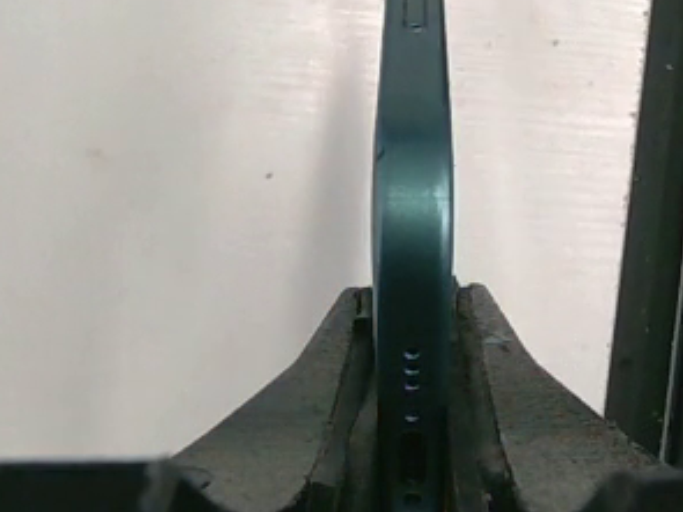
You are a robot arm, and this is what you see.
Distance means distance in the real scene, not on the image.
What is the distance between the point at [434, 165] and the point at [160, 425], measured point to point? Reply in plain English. That's roughly 32.1 centimeters.
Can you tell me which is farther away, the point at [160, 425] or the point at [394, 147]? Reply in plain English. The point at [160, 425] is further away.
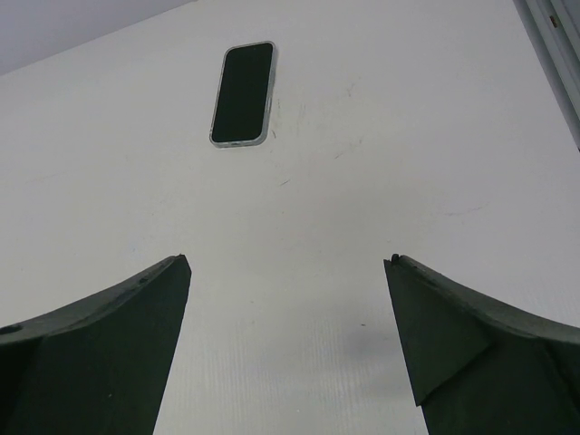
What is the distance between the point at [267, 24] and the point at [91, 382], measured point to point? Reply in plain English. That's roughly 52.2 centimeters.
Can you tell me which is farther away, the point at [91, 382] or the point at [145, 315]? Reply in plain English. The point at [145, 315] is further away.
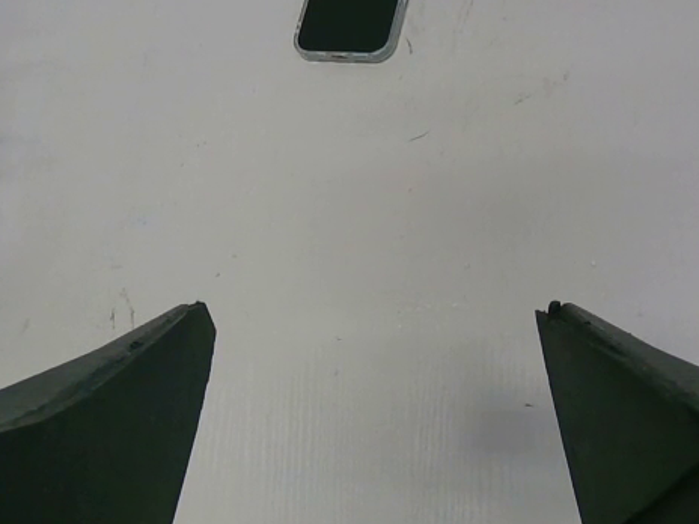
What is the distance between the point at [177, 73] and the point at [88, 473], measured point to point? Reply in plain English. That's roughly 41.7 centimeters.
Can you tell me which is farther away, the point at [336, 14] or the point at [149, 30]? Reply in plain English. The point at [149, 30] is further away.
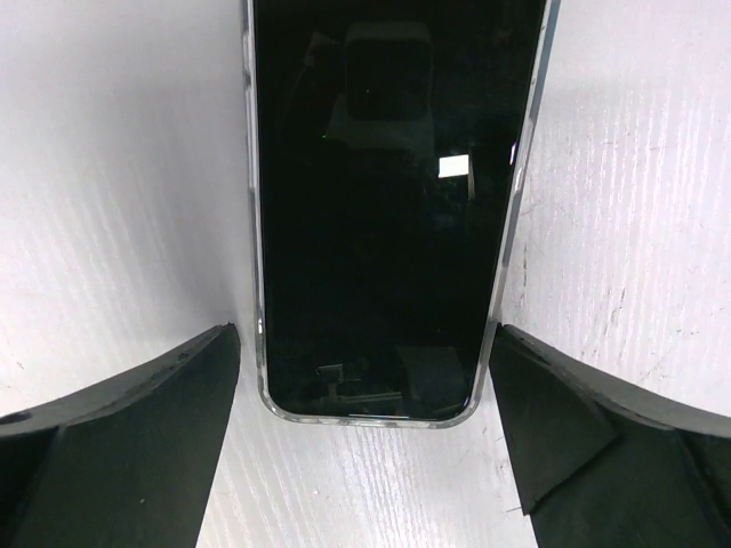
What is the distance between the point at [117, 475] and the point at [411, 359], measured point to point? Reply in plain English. That's roughly 8.9 centimeters.
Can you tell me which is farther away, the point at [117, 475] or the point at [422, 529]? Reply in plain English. The point at [422, 529] is further away.
